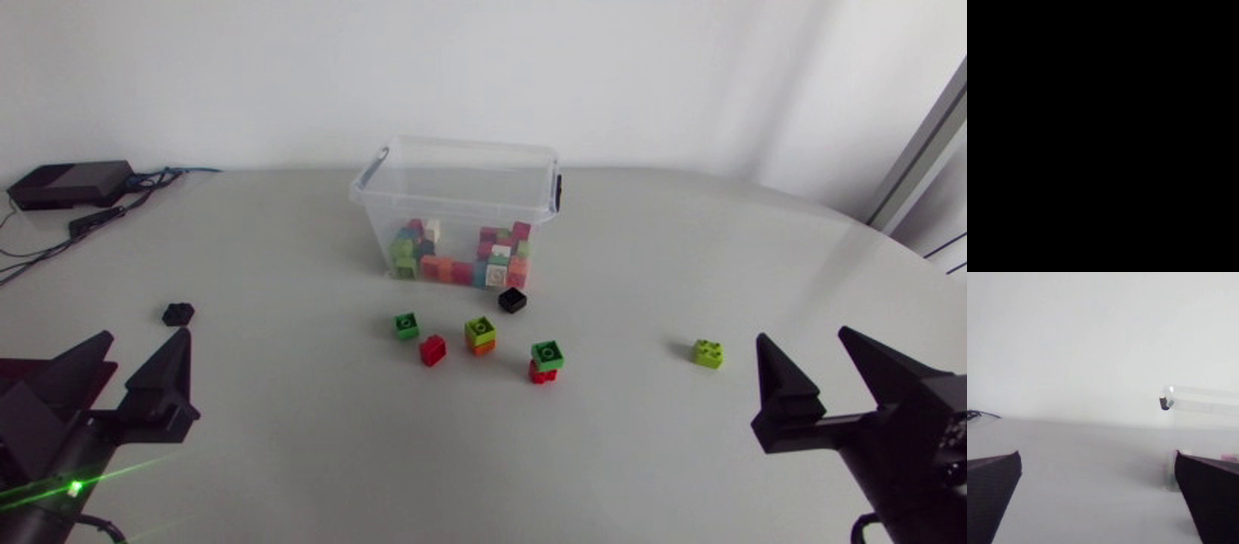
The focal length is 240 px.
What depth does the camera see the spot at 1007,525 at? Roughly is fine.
0.31 m.
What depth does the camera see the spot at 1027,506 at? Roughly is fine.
0.36 m.
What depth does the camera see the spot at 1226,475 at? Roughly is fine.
0.07 m.
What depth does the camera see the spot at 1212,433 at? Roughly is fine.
0.39 m.
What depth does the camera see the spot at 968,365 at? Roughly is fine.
0.77 m.
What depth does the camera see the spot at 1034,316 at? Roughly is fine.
0.73 m.
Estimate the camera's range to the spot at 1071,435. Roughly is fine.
0.70 m.
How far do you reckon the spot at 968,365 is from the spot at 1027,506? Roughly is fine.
0.62 m.
